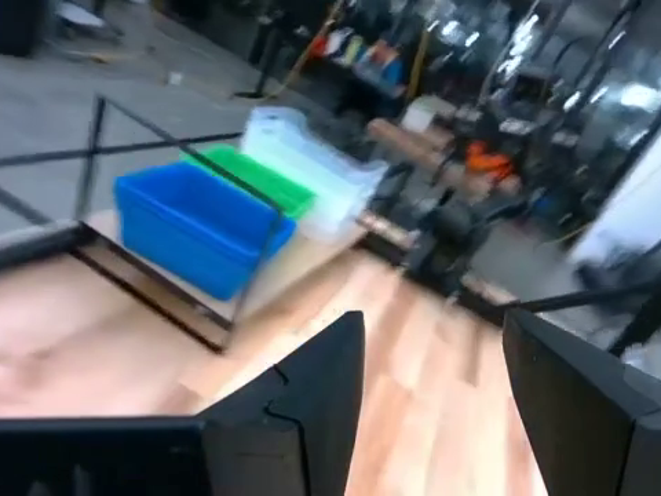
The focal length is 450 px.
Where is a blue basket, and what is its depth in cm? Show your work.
Location: (163, 214)
Edge pixels: (115, 180), (257, 260)
Apparent size = sqrt((257 - 115)^2 + (260 - 180)^2) = 163 px
Actual size ≈ 15.2 cm
Depth = focal length * actual size / apparent size = 450 * 15.2 / 163 = 42.0 cm
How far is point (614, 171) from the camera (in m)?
4.06
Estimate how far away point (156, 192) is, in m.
0.48
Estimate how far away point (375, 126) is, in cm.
219.1
